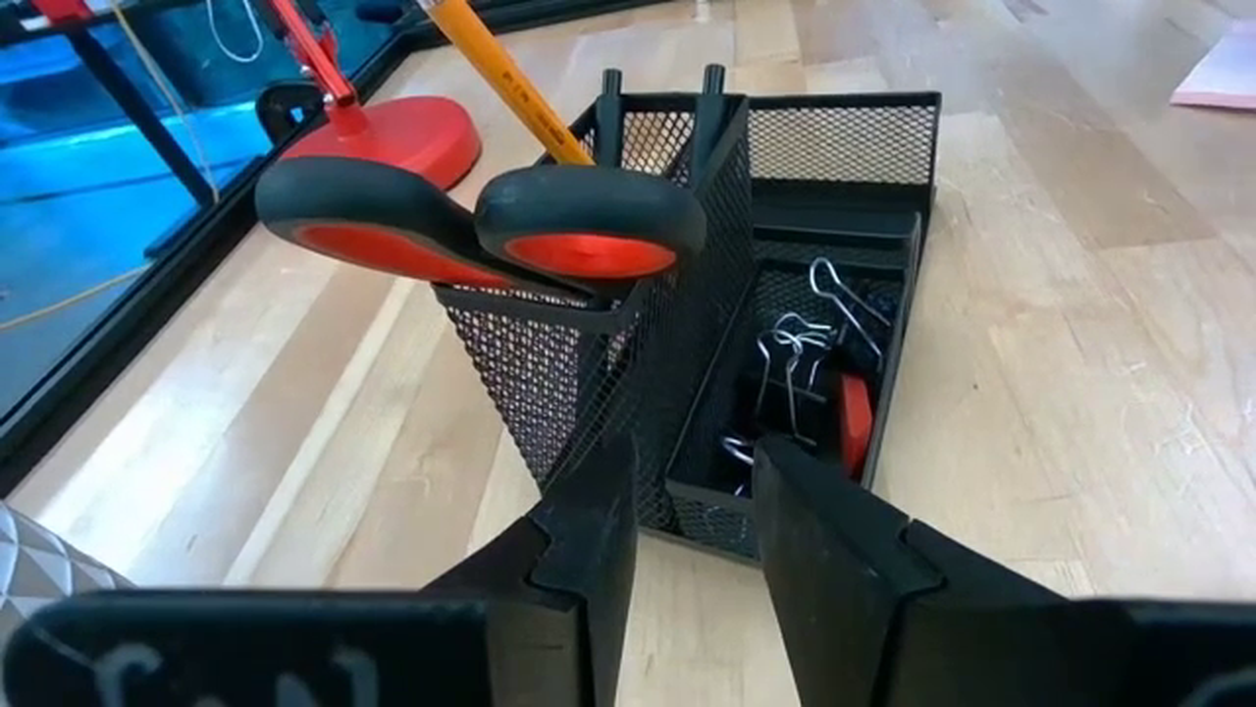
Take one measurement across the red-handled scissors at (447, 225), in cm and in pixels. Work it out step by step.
Physical size ≈ 6.8 cm
Opposite edges: (260, 219), (706, 234)
Apparent size = √((706 − 260)² + (234 − 219)²) = 446 px
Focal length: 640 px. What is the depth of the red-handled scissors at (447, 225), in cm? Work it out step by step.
Depth = focal length × physical size ÷ apparent size = 640 × 6.8 ÷ 446 = 9.8 cm
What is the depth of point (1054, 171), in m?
0.293
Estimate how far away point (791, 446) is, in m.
0.099
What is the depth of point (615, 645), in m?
0.076
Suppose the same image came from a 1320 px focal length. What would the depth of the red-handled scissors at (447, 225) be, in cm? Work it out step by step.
Depth = focal length × physical size ÷ apparent size = 1320 × 6.8 ÷ 446 = 20.1 cm
